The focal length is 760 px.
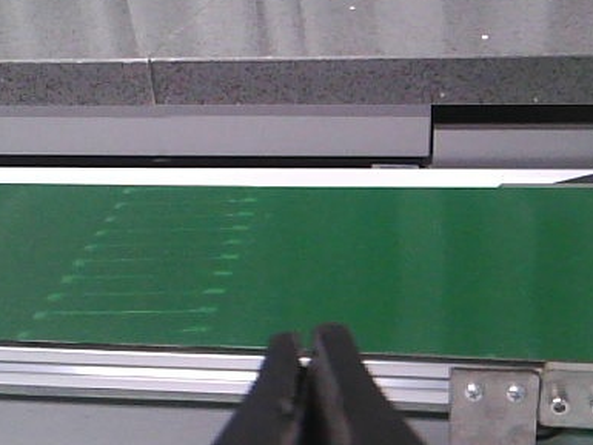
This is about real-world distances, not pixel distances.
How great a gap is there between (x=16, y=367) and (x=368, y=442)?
0.912 feet

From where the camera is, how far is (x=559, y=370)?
290mm

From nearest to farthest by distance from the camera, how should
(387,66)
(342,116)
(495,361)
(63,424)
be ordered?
(495,361)
(63,424)
(387,66)
(342,116)

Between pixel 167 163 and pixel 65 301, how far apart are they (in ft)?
1.03

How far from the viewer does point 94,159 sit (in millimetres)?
657

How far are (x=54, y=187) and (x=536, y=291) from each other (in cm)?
28.0

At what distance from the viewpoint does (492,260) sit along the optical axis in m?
0.36

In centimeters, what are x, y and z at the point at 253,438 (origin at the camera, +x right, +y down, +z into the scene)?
(-0.5, 2.3, 8.4)

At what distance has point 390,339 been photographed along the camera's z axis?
310 mm

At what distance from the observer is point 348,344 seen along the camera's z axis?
106mm

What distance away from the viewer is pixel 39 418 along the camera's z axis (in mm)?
387

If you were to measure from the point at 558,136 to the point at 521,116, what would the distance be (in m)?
0.03

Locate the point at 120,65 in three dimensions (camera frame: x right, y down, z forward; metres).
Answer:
(-0.138, -0.124, 0.594)

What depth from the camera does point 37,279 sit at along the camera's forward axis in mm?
365

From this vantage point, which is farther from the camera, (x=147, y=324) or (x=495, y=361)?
(x=147, y=324)

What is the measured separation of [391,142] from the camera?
2.014 feet

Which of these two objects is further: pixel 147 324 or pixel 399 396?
pixel 147 324

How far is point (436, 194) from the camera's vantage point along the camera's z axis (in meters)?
0.42

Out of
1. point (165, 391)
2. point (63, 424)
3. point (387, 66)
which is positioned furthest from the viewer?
point (387, 66)

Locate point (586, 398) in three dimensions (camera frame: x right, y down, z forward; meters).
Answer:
(0.109, 0.066, 0.290)

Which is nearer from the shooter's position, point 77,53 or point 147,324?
point 147,324

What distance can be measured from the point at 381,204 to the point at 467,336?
0.393 feet
